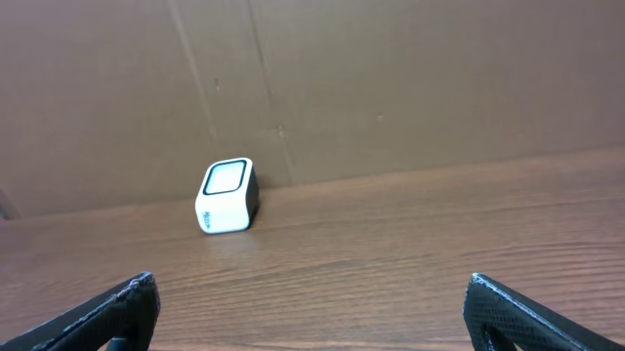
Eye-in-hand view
Query: Compare the depth of the spot at pixel [210, 329] and the spot at pixel [500, 132]; which is closer to the camera?
Result: The spot at pixel [210, 329].
Query: Compare the depth of the spot at pixel [46, 106] and the spot at pixel [377, 191]; which is closer to the camera?
Result: The spot at pixel [377, 191].
Query: Compare the depth of the spot at pixel [414, 300] and the spot at pixel [602, 100]; which is closer to the camera?
Result: The spot at pixel [414, 300].
Query: How much distance separates the camera from the spot at pixel [436, 93]? Report lengths in cm.
Result: ~55.8 cm.
